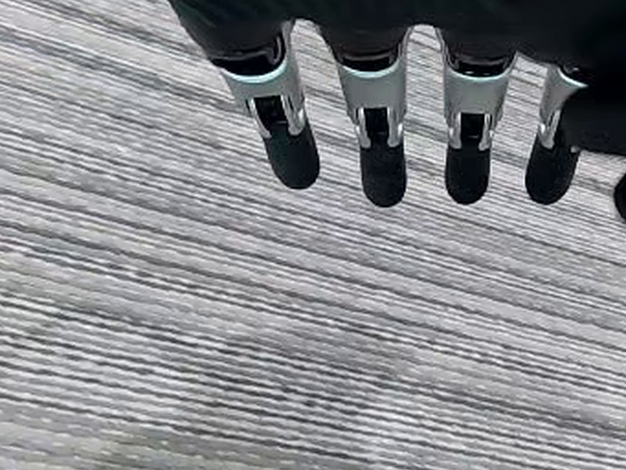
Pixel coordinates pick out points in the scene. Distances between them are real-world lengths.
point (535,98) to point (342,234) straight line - 25.8 cm.
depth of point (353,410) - 29.8 cm.
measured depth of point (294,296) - 33.4 cm.
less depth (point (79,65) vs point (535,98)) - Point (79,65).
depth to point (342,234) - 36.7 cm.
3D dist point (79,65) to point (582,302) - 36.0 cm.
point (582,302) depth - 36.9 cm.
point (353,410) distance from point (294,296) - 7.5 cm.
